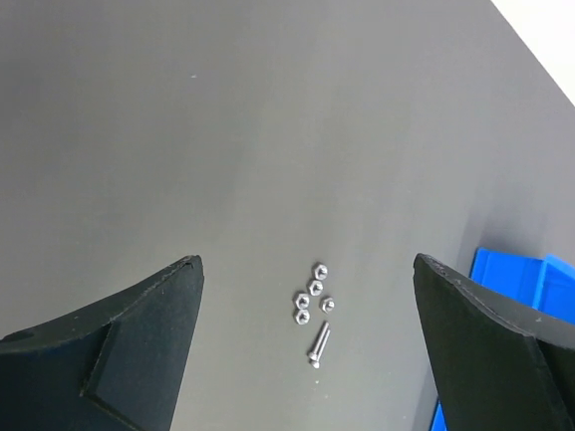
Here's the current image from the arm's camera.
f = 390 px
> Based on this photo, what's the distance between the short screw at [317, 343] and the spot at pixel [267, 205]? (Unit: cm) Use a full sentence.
The spot at pixel [267, 205] lies at a distance from the short screw at [317, 343] of about 14 cm.
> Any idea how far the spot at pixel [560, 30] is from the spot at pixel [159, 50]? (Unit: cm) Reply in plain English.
Straight-line distance, the spot at pixel [560, 30] to the spot at pixel [159, 50]: 49 cm.
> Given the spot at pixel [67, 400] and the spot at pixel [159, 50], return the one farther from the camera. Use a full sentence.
Comparing the spot at pixel [159, 50] and the spot at pixel [67, 400], the more distant object is the spot at pixel [159, 50].
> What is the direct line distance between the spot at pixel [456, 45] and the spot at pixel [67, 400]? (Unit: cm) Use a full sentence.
From the spot at pixel [456, 45] to the spot at pixel [67, 400] it is 48 cm.
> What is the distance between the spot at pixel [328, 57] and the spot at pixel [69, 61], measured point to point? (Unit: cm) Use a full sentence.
The estimated distance from the spot at pixel [69, 61] to the spot at pixel [328, 57] is 20 cm.
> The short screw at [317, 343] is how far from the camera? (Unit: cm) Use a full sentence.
The depth of the short screw at [317, 343] is 36 cm.
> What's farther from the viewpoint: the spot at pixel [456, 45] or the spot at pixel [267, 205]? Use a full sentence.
Between the spot at pixel [456, 45] and the spot at pixel [267, 205], the object deeper in the scene is the spot at pixel [456, 45].
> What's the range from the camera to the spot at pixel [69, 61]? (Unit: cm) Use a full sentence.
From the viewpoint of this photo, the spot at pixel [69, 61] is 24 cm away.
